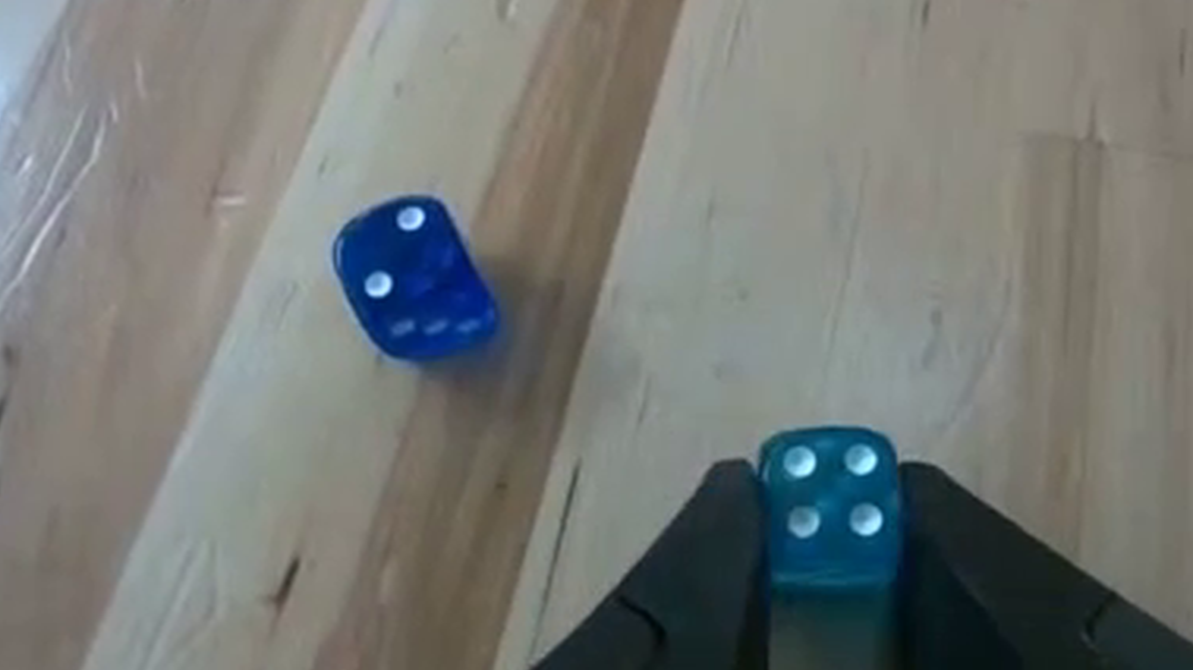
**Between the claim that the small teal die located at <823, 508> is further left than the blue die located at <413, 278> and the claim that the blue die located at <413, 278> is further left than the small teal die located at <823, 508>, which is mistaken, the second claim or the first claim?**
the first claim

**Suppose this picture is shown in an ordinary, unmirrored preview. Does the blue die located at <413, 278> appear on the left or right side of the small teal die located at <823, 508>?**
left

